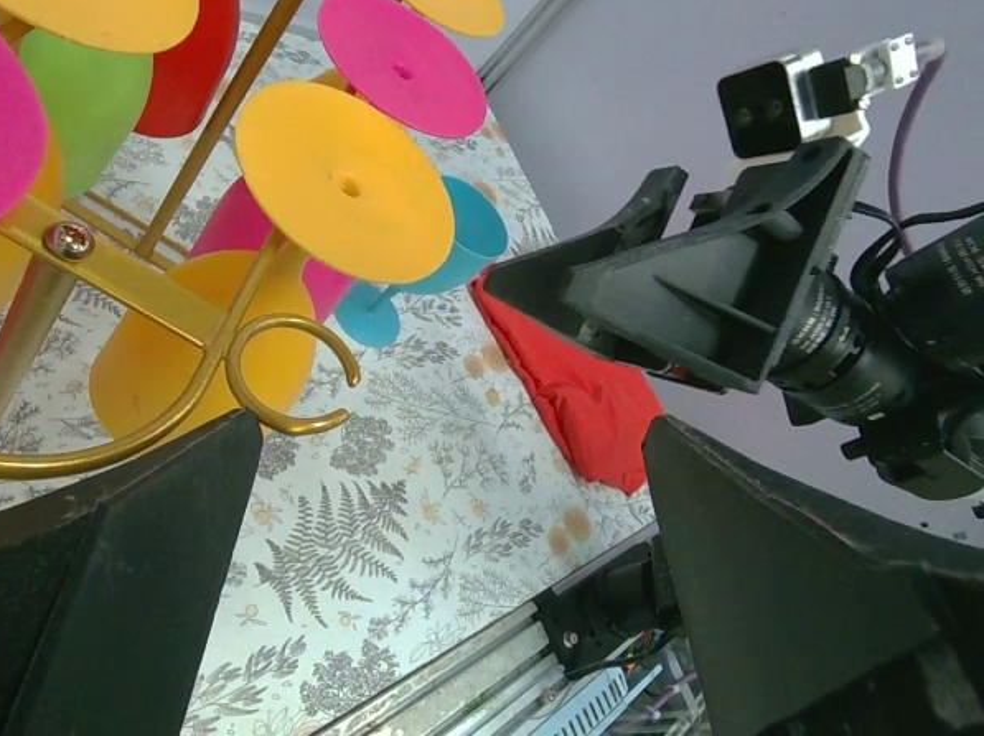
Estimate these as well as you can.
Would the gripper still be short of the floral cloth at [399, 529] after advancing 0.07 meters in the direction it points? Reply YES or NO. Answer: YES.
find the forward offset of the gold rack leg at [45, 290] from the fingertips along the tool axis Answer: 0.030 meters.
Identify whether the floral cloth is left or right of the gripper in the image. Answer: Left.
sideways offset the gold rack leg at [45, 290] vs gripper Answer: Left 0.098 meters.
